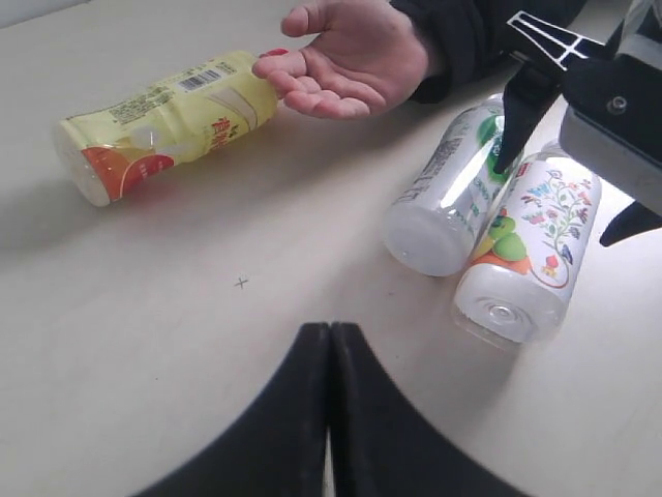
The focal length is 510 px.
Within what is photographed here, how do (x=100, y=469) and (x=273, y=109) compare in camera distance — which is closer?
(x=100, y=469)

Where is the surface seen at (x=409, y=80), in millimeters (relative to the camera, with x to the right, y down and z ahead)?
(63, -114, 400)

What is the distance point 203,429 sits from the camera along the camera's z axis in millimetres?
294

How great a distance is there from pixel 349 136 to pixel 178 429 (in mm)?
279

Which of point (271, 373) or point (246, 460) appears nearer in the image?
point (246, 460)

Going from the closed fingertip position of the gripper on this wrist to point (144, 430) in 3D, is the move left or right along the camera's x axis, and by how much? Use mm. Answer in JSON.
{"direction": "left", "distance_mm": 106}

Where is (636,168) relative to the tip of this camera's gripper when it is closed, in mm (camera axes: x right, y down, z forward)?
(112, -53, 71)

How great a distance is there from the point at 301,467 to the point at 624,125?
7.07 inches

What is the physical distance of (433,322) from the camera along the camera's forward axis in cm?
34.8

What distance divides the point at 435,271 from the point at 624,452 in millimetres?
153

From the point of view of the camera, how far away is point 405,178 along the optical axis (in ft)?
1.419

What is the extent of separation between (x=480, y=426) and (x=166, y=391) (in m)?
0.189

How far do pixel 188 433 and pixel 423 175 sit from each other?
0.744ft

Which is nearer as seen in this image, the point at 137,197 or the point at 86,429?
the point at 86,429

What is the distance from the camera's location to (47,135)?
0.433 metres

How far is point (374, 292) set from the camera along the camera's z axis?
1.179 ft

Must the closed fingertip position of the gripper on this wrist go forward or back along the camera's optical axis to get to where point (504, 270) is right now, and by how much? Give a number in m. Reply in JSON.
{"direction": "forward", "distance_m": 0.184}

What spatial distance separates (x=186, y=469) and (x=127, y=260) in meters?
0.323

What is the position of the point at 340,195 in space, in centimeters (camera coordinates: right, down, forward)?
(1.0, -2.5, 41.5)

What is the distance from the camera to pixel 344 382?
0.293 ft

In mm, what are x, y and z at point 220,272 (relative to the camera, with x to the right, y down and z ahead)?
(-77, 33, 360)

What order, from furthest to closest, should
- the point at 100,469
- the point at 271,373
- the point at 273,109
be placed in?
the point at 273,109, the point at 271,373, the point at 100,469

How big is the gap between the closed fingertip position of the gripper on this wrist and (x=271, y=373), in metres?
0.210

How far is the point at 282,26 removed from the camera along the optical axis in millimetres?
370

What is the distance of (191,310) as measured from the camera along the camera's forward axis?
34.0 centimetres

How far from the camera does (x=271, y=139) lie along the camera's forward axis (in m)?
0.451

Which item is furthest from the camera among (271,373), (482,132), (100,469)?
(482,132)
